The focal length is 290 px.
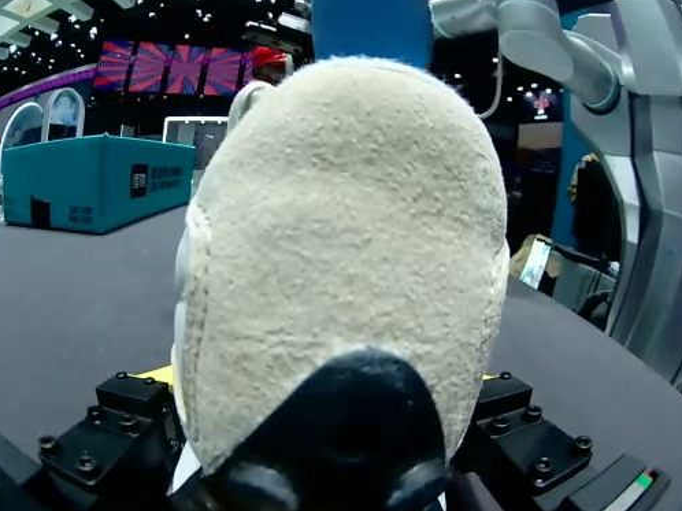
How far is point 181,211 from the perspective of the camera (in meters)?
0.527

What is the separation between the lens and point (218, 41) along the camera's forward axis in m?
3.771

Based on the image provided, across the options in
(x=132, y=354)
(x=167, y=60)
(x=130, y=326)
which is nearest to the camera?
(x=132, y=354)

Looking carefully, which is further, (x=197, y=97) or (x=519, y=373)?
(x=197, y=97)

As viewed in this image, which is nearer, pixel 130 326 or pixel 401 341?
pixel 401 341

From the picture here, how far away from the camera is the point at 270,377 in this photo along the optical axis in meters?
0.042

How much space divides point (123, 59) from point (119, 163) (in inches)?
225.37

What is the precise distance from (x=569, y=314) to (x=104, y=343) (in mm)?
452

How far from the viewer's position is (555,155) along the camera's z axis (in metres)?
2.751

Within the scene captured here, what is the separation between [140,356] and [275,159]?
14.5 centimetres

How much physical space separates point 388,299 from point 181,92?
5495 mm

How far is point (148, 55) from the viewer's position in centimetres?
336.5

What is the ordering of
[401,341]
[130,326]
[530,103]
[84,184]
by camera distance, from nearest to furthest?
[401,341] → [130,326] → [84,184] → [530,103]

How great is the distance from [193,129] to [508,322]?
5.168 metres

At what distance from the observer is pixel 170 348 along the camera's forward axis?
0.457ft

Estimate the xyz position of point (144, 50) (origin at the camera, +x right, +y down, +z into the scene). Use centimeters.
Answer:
(-344.9, -372.8, 328.3)

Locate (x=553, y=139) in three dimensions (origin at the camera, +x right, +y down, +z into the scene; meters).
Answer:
(2.807, -1.524, 2.809)

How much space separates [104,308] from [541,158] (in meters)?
4.188

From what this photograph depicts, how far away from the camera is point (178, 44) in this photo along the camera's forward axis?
11.507 feet

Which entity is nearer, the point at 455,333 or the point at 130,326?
the point at 455,333

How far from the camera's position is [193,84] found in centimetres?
390.5

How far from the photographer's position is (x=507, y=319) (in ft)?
0.802

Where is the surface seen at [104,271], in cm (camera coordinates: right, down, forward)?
(-22.4, 1.5, 20.8)
